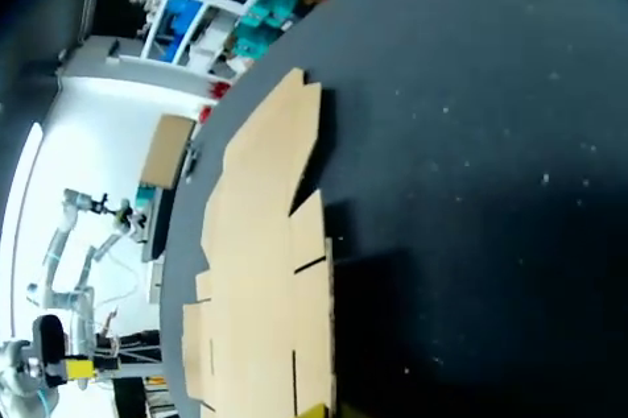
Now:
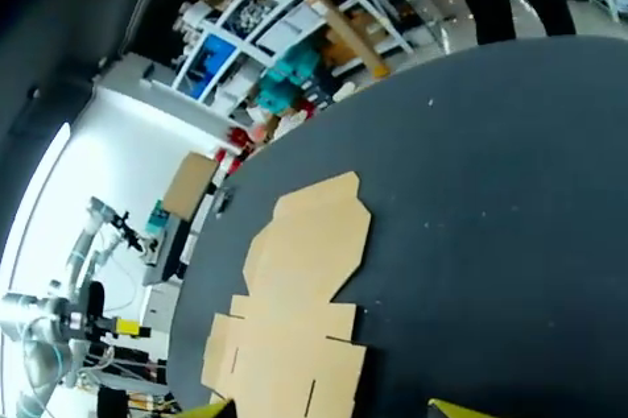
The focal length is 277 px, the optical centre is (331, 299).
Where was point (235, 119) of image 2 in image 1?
[215, 74]
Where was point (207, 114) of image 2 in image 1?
[184, 74]
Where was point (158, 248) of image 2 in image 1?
[148, 222]
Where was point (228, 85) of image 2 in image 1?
[201, 41]
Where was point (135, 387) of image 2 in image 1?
[150, 371]
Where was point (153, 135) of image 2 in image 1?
[130, 108]
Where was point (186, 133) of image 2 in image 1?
[165, 99]
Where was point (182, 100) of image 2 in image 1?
[155, 67]
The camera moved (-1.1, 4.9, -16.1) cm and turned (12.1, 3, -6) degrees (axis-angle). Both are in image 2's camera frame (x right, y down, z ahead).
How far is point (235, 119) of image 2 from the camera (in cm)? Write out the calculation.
Match in image 1: (215, 74)
Lens distortion: too large to triangulate
Depth ~ 281.7 cm
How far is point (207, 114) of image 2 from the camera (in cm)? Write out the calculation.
Match in image 1: (184, 74)
Lens distortion: too large to triangulate
Depth ~ 270.4 cm
